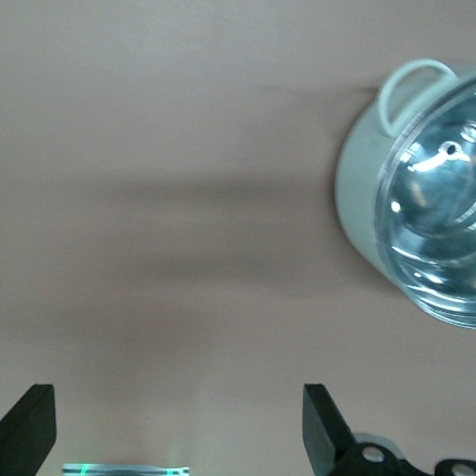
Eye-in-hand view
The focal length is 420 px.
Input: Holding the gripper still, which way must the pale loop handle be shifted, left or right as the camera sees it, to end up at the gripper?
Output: left
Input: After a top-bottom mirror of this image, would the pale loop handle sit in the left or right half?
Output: right
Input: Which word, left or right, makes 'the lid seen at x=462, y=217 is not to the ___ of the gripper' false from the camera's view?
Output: right
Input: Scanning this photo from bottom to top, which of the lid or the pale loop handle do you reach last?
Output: the pale loop handle
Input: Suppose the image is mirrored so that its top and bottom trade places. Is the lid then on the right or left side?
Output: right
